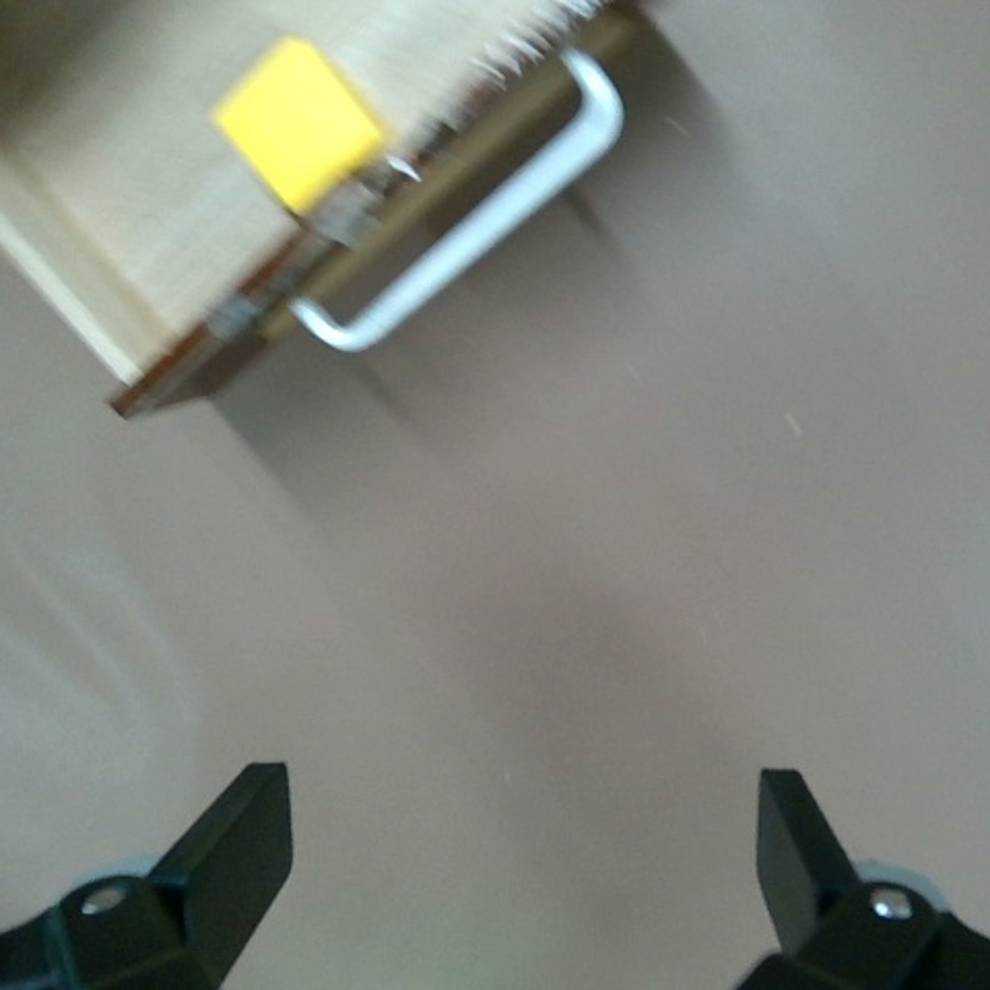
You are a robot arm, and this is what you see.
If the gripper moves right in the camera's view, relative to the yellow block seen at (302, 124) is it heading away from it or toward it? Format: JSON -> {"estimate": "away from it"}
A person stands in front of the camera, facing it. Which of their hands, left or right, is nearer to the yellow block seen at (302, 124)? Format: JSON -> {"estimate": "right"}
